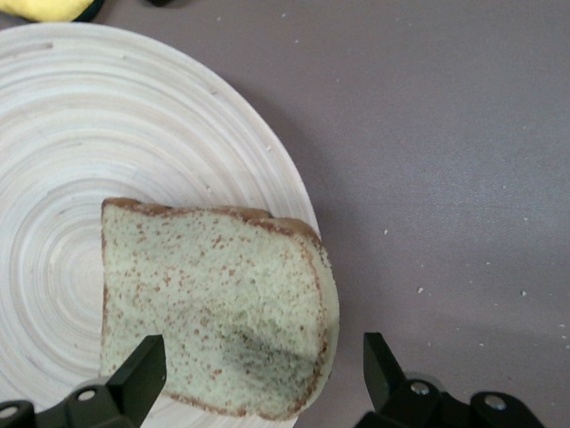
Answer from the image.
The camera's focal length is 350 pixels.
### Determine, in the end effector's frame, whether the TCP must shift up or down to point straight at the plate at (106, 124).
Up

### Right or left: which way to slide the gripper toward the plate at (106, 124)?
Left

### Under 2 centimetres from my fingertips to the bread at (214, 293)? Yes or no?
No

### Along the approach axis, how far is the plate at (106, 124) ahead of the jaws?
~6.5 centimetres

